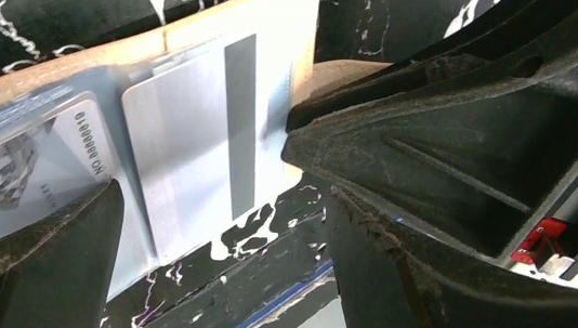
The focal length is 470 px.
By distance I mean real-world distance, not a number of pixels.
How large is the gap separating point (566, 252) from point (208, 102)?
12.1cm

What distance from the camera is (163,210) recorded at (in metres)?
0.166

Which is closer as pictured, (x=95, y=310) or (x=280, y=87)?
(x=95, y=310)

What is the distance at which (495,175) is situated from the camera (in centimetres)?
15.9

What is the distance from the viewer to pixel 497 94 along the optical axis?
5.56 inches

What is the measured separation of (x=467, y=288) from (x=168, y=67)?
99 millimetres

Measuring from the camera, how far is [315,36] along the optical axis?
0.173m

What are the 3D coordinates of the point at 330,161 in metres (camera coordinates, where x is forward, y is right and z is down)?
(0.171, 0.014, -0.001)

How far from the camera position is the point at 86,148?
0.129m

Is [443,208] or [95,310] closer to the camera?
[95,310]

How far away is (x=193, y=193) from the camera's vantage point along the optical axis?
0.564 ft

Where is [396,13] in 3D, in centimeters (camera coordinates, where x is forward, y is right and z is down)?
(20.2, 4.5, -6.4)

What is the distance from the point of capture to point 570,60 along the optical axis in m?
0.130

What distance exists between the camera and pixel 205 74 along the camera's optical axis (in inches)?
5.67

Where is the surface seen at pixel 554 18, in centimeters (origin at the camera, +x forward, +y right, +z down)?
(15.8, 8.4, -4.7)

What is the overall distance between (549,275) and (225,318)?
173mm

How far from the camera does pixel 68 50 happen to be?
11.5cm

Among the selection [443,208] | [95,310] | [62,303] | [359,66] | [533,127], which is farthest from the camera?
[359,66]

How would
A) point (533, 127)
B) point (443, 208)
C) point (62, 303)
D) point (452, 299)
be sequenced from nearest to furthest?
point (452, 299) → point (62, 303) → point (533, 127) → point (443, 208)

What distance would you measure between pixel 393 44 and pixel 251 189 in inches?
3.59

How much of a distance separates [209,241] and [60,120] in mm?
107

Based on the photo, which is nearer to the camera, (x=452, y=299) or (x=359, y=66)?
(x=452, y=299)

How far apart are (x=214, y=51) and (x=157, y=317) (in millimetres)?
144
